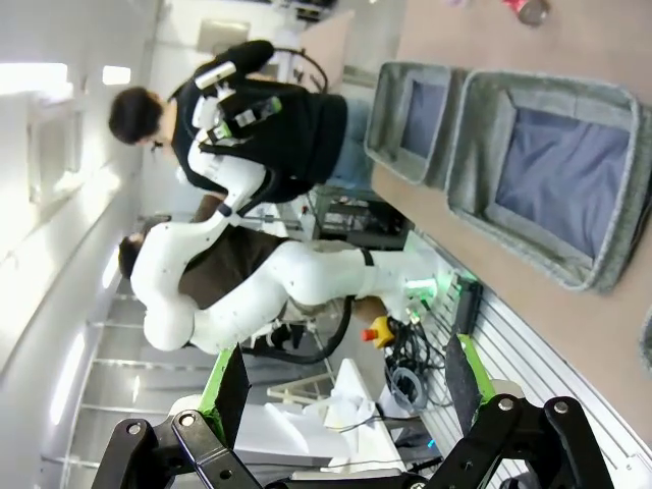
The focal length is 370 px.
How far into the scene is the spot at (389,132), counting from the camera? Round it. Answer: Roughly 3 ft
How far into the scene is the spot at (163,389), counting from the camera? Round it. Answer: Roughly 11 ft
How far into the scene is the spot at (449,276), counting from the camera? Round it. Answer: Roughly 3 ft
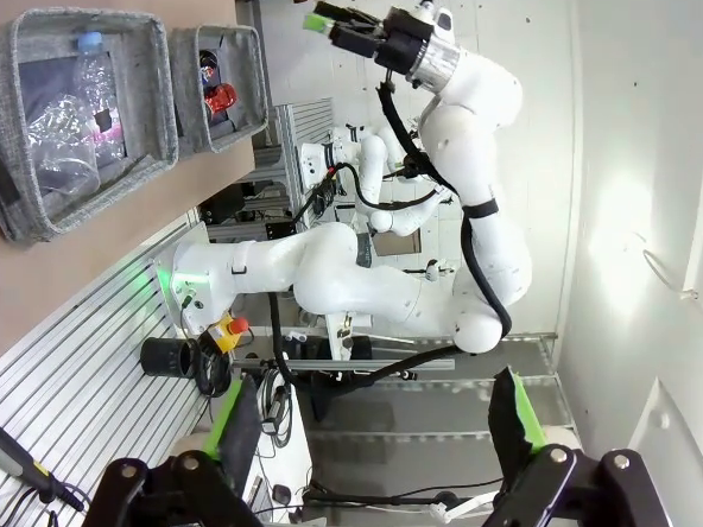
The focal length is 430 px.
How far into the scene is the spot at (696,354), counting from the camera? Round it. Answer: Roughly 5 ft
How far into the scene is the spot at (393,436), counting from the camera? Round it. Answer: Roughly 10 ft
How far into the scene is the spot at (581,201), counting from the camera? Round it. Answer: Roughly 11 ft
